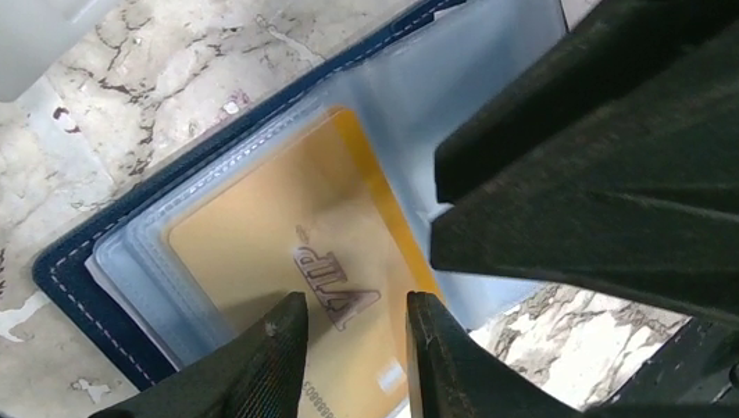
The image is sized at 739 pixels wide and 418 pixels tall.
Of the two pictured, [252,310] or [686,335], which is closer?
[252,310]

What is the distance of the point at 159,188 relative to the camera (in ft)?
0.448

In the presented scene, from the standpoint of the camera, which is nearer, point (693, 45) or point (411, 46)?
point (693, 45)

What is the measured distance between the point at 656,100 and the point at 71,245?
0.386 feet

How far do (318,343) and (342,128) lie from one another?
0.184 ft

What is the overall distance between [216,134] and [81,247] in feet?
0.128

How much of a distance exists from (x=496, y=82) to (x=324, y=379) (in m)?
0.095

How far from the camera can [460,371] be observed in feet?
0.299

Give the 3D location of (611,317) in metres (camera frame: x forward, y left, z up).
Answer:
(0.251, -0.103, -0.046)

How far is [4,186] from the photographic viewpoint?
12.3cm

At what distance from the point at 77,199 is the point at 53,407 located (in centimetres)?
5.0

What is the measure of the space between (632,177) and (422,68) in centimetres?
7.1

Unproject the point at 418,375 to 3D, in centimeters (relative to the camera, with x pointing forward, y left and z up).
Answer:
(12.4, -1.0, -3.5)

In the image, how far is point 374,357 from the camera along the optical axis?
168mm

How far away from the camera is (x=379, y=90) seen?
0.507 feet

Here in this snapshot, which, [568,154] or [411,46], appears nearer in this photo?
[568,154]

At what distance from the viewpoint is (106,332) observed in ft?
0.448

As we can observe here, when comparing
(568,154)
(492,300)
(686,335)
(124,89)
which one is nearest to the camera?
(568,154)

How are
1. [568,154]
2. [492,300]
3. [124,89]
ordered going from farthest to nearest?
[492,300]
[124,89]
[568,154]

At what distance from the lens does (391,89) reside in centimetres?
15.6

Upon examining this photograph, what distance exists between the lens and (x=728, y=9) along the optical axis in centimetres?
11.0

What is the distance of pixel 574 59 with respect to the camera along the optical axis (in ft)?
0.392

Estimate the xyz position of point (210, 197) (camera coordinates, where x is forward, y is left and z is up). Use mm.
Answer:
(136, 36, 2)
